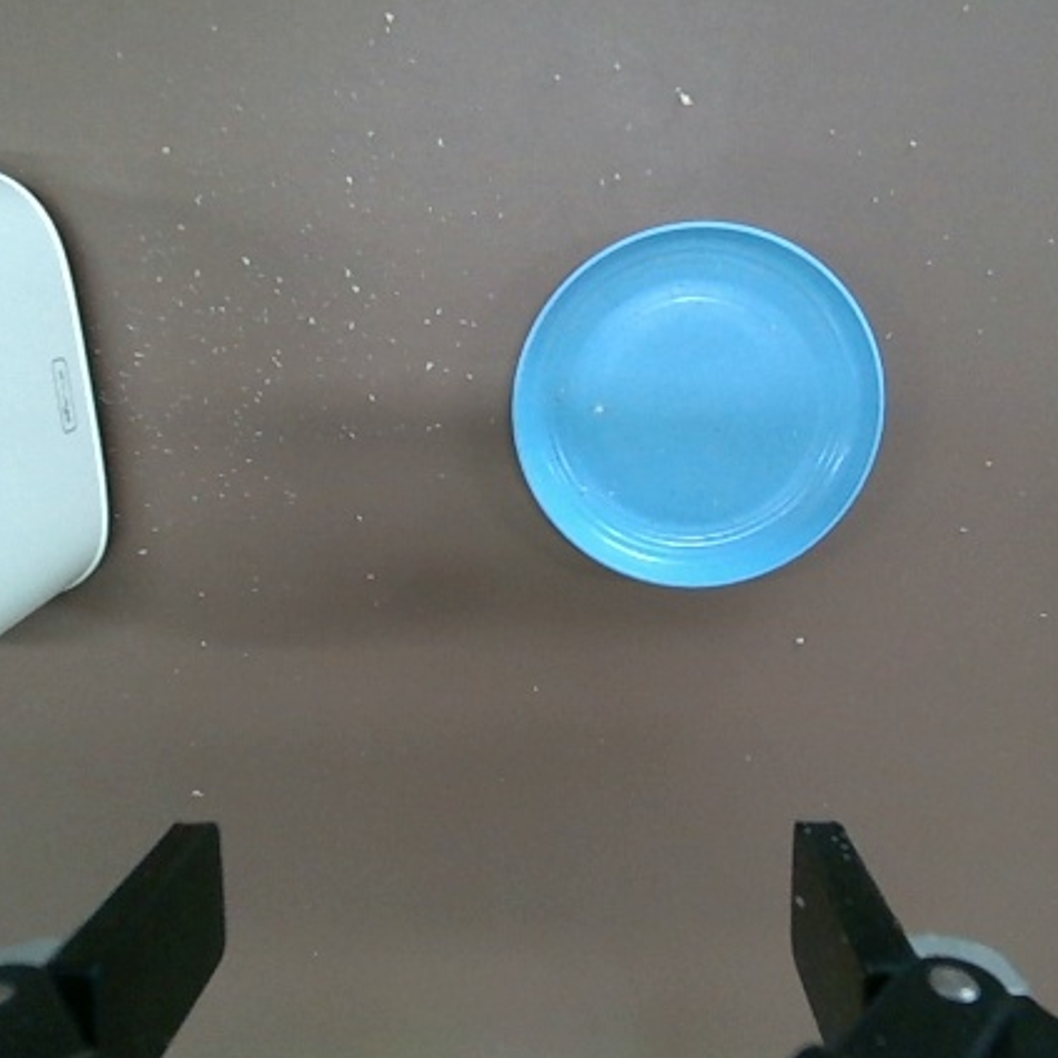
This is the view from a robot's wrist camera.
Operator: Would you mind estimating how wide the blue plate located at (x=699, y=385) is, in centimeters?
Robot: roughly 19.7cm
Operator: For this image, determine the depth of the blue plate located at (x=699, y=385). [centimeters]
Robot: roughly 52.7cm
